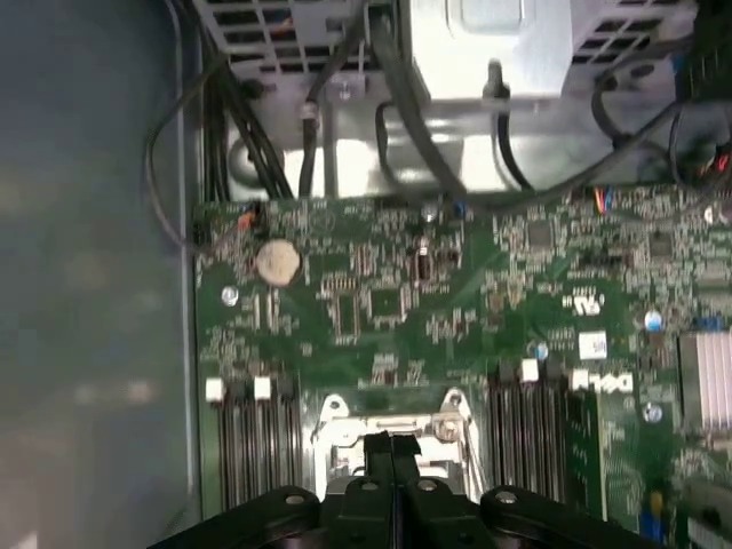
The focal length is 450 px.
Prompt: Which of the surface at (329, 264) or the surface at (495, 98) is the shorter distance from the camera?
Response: The surface at (495, 98) is closer.

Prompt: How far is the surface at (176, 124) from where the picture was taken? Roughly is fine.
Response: Approximately 0.20 m.

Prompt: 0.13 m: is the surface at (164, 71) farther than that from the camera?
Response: yes

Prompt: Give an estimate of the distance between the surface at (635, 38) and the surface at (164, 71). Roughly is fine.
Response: Just about 0.21 m.

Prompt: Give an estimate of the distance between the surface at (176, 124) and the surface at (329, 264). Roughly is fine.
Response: I get 0.09 m.

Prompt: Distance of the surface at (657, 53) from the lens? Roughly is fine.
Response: It's roughly 0.21 m from the lens.

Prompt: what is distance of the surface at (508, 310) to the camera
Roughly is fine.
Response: The depth is 0.21 m.

